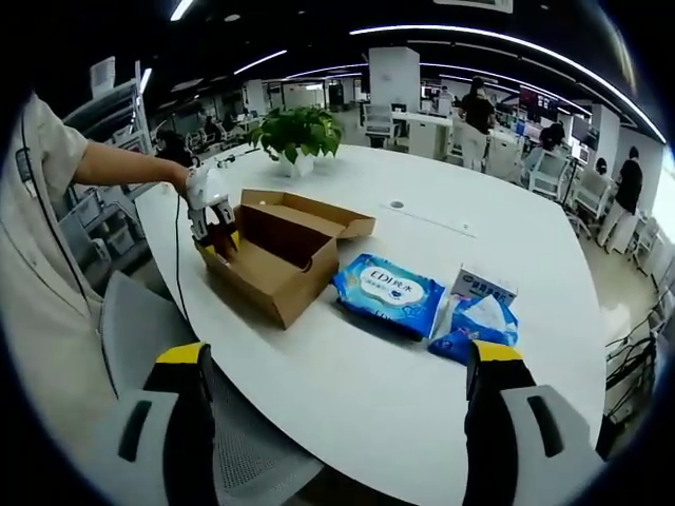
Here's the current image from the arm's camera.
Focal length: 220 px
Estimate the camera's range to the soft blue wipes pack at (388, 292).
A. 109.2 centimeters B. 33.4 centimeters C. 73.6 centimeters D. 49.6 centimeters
B
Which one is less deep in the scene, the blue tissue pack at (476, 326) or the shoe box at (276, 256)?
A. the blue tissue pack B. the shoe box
A
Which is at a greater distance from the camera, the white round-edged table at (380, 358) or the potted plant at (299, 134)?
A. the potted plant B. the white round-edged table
A
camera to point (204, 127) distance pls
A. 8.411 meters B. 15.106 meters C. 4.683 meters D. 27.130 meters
C
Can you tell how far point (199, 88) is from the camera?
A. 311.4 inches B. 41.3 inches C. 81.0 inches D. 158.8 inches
D
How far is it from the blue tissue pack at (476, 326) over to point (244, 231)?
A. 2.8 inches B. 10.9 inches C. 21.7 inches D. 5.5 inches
C
